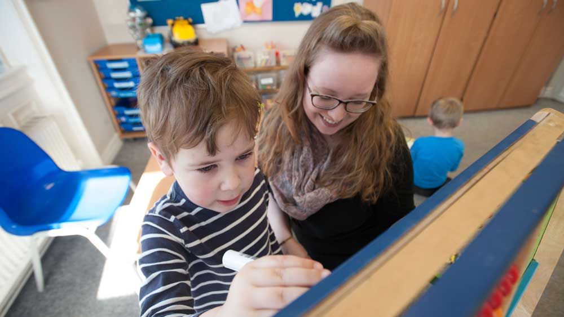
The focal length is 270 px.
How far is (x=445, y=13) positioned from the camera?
249 cm

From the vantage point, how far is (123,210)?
6.31 ft

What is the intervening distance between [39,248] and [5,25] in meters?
1.37

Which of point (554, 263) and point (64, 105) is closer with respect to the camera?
point (554, 263)

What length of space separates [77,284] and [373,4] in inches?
124

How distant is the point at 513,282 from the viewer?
0.25 metres

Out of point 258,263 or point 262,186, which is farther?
point 262,186

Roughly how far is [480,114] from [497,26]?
0.98 metres

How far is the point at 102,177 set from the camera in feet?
4.95

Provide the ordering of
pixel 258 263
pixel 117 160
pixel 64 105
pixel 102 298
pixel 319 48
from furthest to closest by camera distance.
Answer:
pixel 117 160 → pixel 64 105 → pixel 102 298 → pixel 319 48 → pixel 258 263

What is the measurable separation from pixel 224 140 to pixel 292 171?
1.50ft

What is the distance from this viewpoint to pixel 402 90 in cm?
291

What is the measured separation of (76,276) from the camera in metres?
1.55

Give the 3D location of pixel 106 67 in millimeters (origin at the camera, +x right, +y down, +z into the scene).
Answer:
(-1499, -775, 2316)

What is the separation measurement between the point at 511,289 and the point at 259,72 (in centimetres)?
284

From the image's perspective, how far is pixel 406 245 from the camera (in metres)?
0.21

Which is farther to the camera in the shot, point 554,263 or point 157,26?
point 157,26

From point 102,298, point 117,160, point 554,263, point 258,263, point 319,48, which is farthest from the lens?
point 117,160

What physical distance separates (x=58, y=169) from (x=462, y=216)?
1874 mm

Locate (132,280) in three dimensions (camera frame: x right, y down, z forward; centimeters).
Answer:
(-84, 68, 152)

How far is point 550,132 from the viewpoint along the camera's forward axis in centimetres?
31

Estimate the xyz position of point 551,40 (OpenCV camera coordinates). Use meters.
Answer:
(2.85, -1.25, 2.87)

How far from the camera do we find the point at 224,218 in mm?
660
